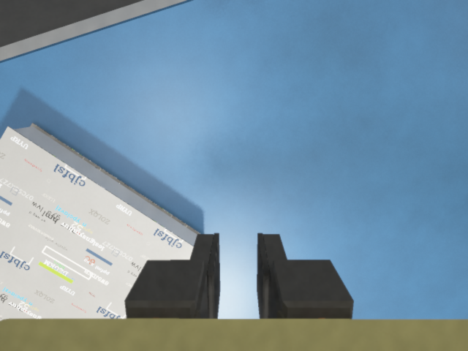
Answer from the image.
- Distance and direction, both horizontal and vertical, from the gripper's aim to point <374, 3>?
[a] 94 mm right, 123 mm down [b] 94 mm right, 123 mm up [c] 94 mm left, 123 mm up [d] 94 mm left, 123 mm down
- [b]
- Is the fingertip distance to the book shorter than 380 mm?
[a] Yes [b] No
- [a]
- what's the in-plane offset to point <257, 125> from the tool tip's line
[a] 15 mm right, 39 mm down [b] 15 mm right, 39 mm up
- [b]
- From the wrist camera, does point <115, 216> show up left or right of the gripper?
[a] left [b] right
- [a]
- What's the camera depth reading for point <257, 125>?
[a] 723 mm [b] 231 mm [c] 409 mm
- [b]
